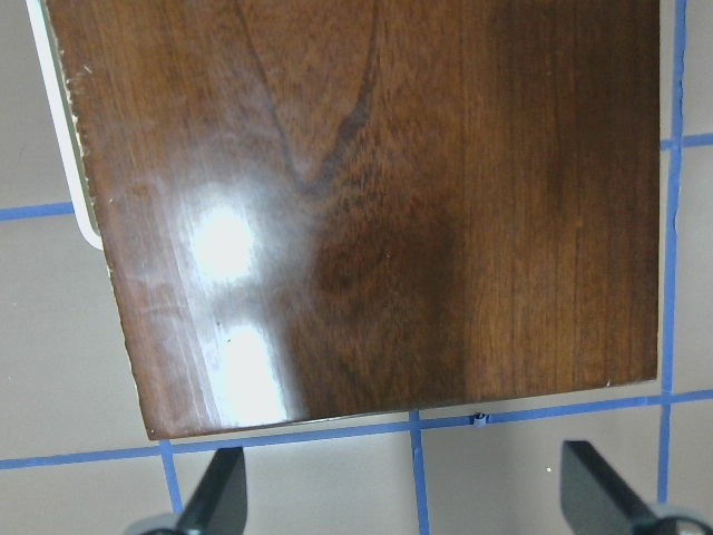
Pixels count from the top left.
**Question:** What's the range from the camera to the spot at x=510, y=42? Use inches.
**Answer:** 8.8 in

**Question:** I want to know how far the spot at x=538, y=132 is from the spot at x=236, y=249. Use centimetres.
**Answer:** 14.7 cm

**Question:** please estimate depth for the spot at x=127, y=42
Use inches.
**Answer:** 8.6 in

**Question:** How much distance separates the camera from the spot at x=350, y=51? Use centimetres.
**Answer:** 22.2 cm

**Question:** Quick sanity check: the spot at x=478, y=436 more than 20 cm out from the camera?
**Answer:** yes

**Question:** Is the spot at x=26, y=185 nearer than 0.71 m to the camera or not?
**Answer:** yes

